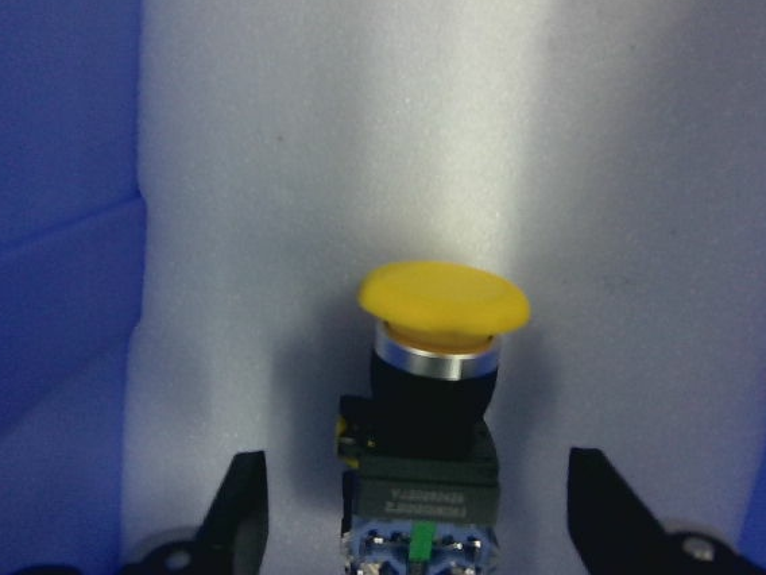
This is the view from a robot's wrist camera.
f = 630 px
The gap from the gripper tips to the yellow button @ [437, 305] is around 0.050 metres.
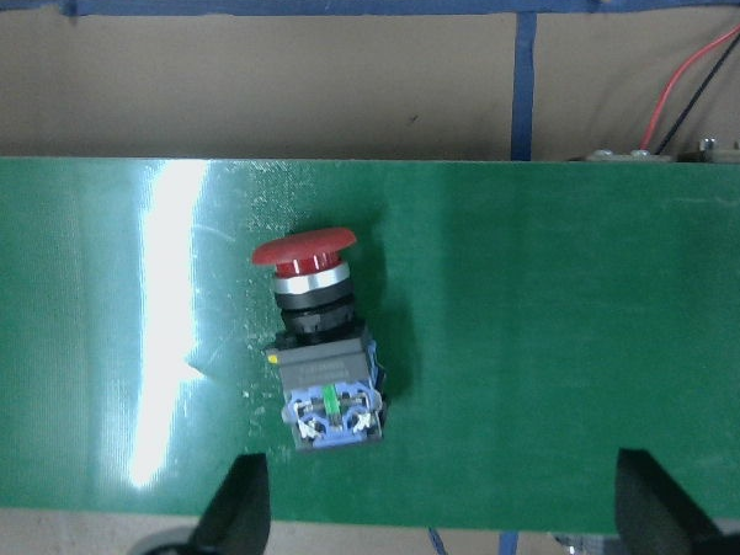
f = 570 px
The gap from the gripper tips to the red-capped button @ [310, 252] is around 0.090 metres.
